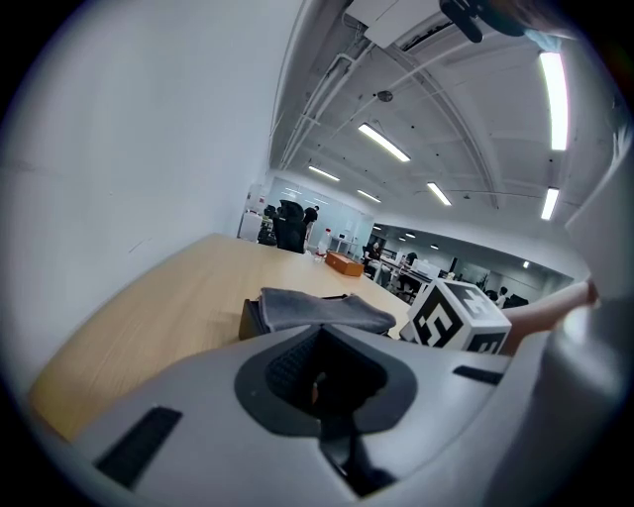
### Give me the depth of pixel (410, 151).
2.82 meters.

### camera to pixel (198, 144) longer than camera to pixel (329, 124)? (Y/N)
N.

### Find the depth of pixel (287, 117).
2.36 meters.

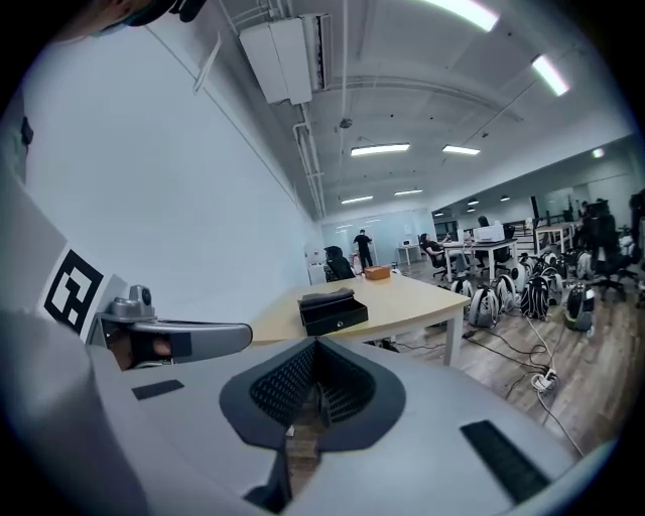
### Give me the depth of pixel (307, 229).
3.59 meters.

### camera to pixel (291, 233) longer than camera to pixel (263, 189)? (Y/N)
Y.

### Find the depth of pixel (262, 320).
0.75 meters.

